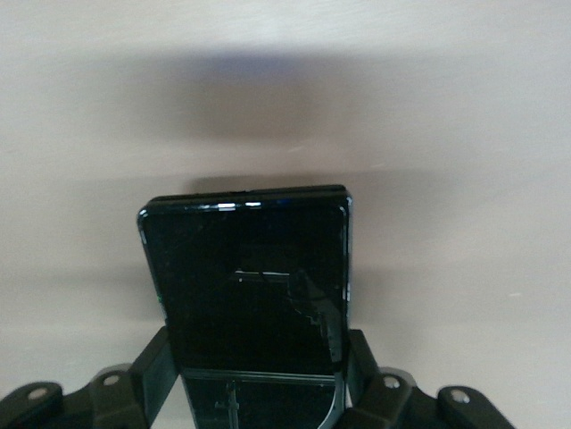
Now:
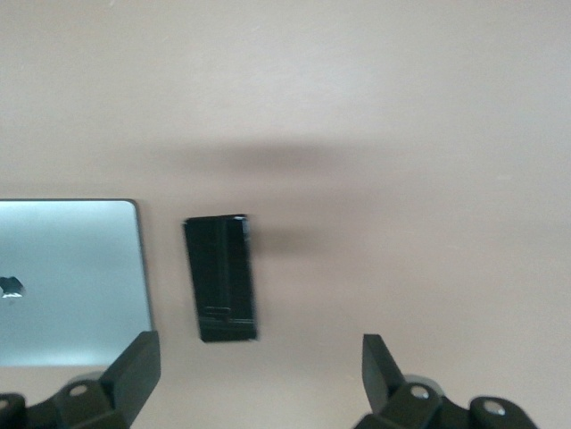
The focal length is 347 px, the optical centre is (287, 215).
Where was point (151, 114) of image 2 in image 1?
out of view
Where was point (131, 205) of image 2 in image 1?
out of view
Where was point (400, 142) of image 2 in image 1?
[540, 89]
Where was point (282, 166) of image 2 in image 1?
[220, 152]
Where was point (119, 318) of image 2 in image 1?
out of view
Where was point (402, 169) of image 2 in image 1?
[533, 162]
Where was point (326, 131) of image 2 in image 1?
[340, 55]
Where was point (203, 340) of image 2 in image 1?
out of view
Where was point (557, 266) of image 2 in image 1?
out of view
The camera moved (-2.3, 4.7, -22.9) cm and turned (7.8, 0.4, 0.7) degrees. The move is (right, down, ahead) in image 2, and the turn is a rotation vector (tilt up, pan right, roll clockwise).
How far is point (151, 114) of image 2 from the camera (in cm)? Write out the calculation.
In image 1: out of view, so can't triangulate
Depth by eye ~ 35.8 cm
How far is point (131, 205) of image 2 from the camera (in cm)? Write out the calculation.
In image 1: out of view, so can't triangulate
Depth by eye ~ 37.3 cm
